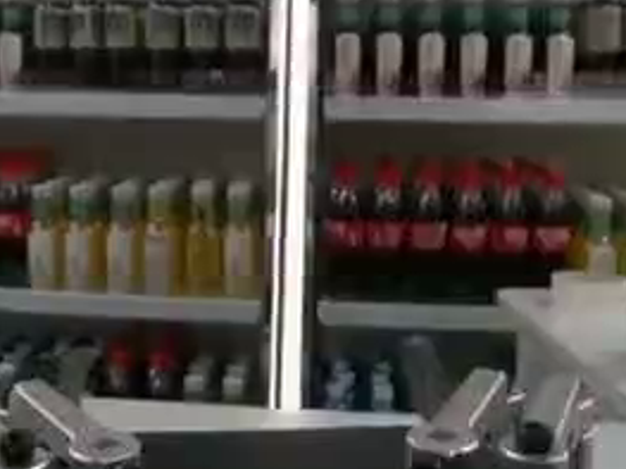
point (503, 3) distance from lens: 140 cm
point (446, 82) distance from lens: 143 cm
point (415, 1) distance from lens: 140 cm
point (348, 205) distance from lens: 141 cm
